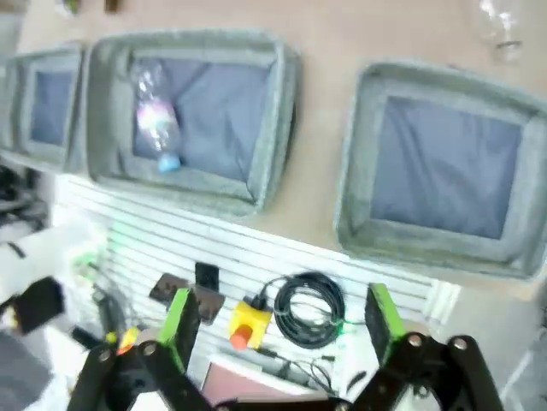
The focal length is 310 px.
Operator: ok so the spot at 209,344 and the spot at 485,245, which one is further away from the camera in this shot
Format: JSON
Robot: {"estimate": "spot at 209,344"}
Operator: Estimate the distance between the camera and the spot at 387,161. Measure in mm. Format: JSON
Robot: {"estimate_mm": 379}
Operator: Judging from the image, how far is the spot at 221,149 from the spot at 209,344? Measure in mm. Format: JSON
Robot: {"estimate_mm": 511}
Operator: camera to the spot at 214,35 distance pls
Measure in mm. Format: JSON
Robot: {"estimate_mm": 316}
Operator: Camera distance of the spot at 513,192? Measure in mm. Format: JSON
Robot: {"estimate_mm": 336}
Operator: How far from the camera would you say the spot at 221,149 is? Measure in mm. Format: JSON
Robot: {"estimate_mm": 436}
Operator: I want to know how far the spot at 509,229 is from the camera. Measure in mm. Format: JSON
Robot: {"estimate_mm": 344}
